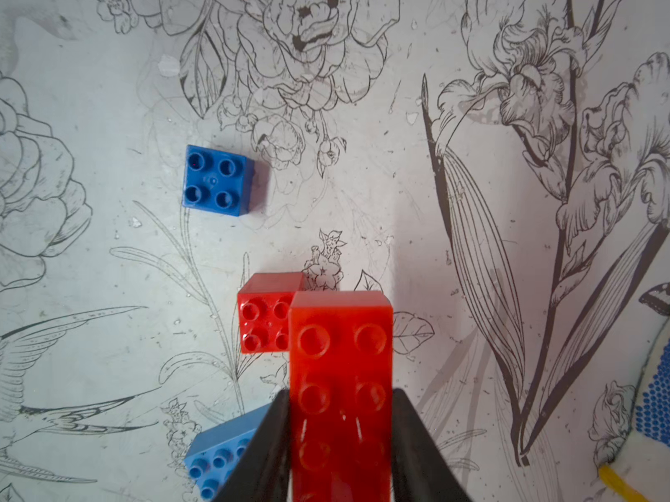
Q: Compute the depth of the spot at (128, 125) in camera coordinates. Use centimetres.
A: 16.6 cm
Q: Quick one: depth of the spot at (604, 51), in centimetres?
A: 16.8 cm
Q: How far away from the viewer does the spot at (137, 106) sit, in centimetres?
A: 16.4 cm
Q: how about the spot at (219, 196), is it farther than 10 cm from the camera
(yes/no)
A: yes
